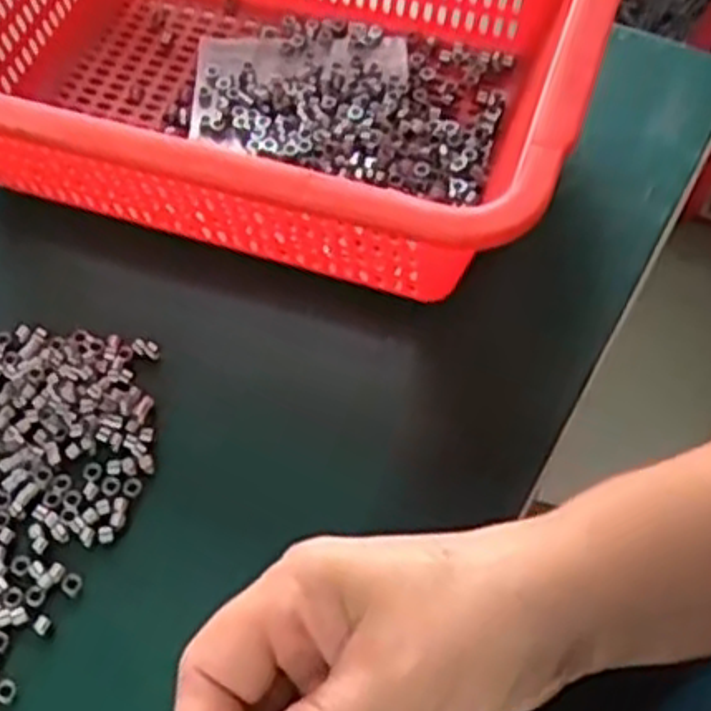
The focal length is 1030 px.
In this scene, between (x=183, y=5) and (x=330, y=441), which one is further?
(x=183, y=5)

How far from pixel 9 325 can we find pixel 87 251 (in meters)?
0.050

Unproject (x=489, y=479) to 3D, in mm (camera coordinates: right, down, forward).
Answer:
(53, 50, 419)

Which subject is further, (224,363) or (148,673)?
(224,363)

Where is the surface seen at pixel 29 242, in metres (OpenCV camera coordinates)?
(-0.153, -0.053, 0.472)

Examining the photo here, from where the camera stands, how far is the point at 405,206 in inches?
14.37

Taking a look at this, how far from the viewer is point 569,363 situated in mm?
439

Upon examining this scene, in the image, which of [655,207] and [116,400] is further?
[655,207]

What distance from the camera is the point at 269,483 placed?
423 mm

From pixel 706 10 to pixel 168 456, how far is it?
1562 mm

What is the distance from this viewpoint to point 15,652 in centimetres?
37.6

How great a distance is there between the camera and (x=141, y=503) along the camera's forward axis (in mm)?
411

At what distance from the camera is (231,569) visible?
40.1cm

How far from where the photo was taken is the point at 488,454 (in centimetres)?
42.3

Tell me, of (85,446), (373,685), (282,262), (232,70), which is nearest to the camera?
(373,685)

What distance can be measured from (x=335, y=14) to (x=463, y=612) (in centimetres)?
37.8

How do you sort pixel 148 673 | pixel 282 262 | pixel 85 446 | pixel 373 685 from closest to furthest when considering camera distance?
pixel 373 685
pixel 148 673
pixel 85 446
pixel 282 262

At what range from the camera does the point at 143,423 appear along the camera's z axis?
42.4 cm

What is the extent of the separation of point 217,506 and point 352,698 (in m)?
0.148

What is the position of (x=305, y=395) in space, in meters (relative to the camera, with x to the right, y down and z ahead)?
(-0.021, 0.017, 0.438)

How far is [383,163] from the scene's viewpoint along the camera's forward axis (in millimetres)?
488

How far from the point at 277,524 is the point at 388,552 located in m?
0.120

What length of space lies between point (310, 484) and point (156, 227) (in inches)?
5.65
